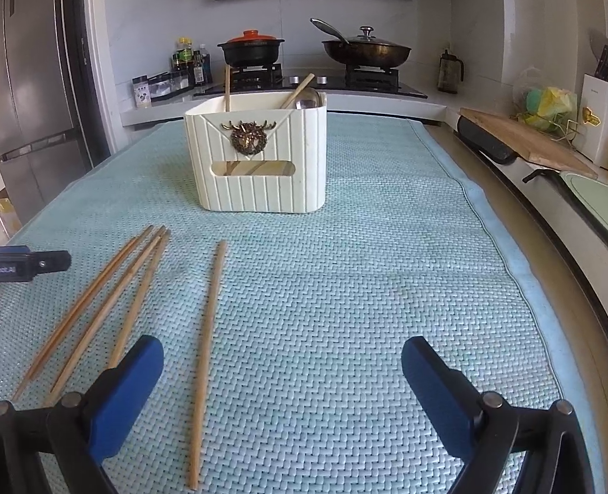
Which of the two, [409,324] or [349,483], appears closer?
[349,483]

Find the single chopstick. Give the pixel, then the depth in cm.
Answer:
(207, 350), 19.5 cm

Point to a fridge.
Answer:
(27,77)

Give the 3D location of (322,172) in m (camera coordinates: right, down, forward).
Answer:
(0.021, -0.084, 0.325)

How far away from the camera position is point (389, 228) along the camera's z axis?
32.6 centimetres

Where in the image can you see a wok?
[365,50]

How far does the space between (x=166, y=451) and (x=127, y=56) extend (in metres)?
1.125

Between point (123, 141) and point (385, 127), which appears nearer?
point (385, 127)

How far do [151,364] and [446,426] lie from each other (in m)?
0.102

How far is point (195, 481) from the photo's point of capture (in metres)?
0.119

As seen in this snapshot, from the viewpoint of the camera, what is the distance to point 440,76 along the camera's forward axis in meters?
1.016

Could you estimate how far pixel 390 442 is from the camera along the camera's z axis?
0.476ft

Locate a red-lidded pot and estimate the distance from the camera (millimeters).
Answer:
(250, 50), 851 millimeters

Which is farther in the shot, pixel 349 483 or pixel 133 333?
pixel 133 333

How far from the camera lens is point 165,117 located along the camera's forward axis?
0.785 metres

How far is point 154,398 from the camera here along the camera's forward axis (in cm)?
16.2

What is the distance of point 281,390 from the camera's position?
17.7cm

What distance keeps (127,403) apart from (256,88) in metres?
0.951

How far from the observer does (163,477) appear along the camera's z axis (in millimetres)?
119

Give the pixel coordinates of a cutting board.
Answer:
(525, 139)

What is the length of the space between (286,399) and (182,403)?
0.069 metres

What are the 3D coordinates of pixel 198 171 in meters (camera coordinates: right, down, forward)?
(-0.122, -0.089, 0.321)
